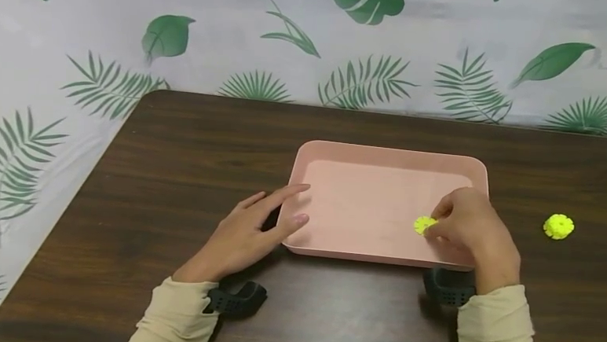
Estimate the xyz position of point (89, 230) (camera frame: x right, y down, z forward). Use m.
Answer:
(-0.272, 0.087, 0.548)

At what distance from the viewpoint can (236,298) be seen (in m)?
0.427

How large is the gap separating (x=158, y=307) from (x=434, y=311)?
0.993 ft

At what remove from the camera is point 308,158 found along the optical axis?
586 mm

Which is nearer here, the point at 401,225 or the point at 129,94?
the point at 401,225

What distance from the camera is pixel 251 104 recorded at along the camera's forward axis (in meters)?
0.698

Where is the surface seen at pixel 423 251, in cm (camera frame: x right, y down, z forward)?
(15.8, 11.7, 46.8)

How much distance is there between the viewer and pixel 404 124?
0.655m

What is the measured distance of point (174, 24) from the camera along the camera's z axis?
611mm

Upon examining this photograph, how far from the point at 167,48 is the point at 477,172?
517mm

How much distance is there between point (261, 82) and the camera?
0.663 m

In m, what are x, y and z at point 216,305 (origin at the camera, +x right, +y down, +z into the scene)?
(-0.091, 0.161, 0.422)

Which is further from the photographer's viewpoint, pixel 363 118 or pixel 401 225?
pixel 363 118

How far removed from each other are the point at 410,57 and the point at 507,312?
0.431 meters

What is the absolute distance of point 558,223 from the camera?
1.512ft

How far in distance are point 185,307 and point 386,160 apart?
0.351 metres

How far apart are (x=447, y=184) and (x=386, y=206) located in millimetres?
109

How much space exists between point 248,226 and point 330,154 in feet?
0.631

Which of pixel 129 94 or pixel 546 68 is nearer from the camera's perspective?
pixel 546 68

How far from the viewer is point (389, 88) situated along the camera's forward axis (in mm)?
624

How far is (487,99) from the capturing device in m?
0.604
